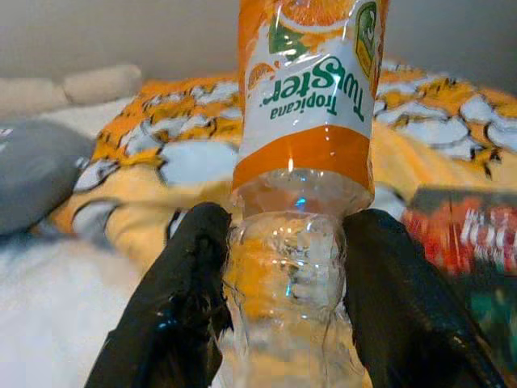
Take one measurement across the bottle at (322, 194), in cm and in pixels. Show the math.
Real span ≈ 4.1 cm
Opposite edges: (233, 189), (372, 197)
Apparent span = √((372 - 233)² + (197 - 189)²) = 139 px
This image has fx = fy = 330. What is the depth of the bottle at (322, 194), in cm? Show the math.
Depth = focal length × real span / apparent span = 330 × 4.1 / 139 = 9.7 cm
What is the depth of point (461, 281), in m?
0.241
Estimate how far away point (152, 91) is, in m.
1.042
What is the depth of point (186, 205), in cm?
33.9
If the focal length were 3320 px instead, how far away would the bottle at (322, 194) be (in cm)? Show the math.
Depth = focal length × real span / apparent span = 3320 × 4.1 / 139 = 97.9 cm
